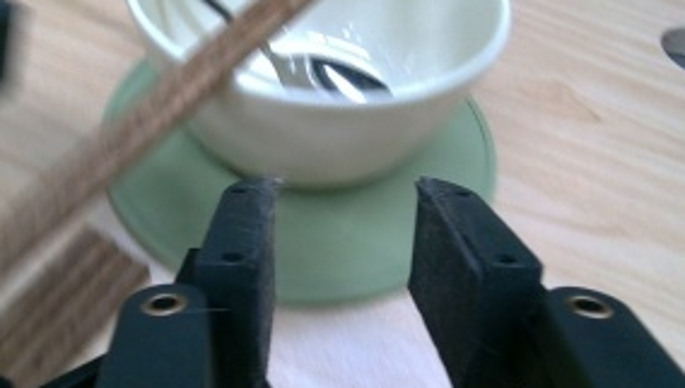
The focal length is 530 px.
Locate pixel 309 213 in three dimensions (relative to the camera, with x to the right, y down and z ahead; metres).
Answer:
(-0.012, 0.007, 0.192)

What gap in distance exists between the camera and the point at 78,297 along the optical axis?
0.519ft

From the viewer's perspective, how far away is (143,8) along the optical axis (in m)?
0.156

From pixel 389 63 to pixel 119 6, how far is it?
0.144 metres

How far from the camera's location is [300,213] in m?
0.191

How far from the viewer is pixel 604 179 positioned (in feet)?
0.751

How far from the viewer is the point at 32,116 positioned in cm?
20.7

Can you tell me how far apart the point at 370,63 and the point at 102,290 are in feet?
0.458

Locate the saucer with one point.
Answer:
[445, 174]

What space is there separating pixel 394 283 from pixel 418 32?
3.95 inches

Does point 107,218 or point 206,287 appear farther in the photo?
point 107,218

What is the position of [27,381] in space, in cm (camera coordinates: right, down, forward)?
(-9.0, 5.4, 14.1)

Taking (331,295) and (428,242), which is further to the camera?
(331,295)

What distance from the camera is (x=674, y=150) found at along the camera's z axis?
0.247 meters

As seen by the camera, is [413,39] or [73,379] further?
[413,39]

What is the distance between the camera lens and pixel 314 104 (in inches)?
5.23

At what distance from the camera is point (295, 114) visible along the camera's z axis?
5.40 inches

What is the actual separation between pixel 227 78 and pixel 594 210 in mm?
160
